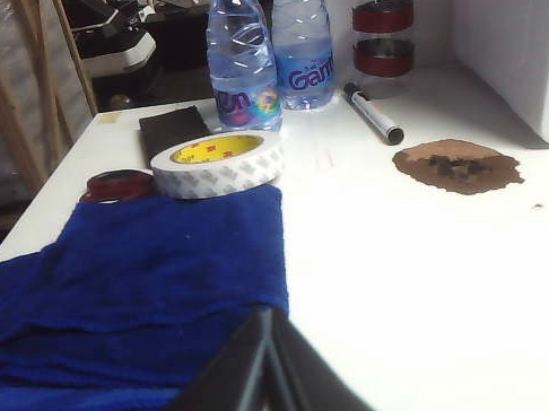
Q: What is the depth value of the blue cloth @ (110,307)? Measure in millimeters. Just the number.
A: 321
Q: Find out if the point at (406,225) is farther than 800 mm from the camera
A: Nope
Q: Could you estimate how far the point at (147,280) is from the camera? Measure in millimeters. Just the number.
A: 338
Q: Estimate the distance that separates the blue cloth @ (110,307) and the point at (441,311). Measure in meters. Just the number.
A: 0.203
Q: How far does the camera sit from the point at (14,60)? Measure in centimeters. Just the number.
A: 184.0
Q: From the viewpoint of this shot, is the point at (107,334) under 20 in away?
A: Yep
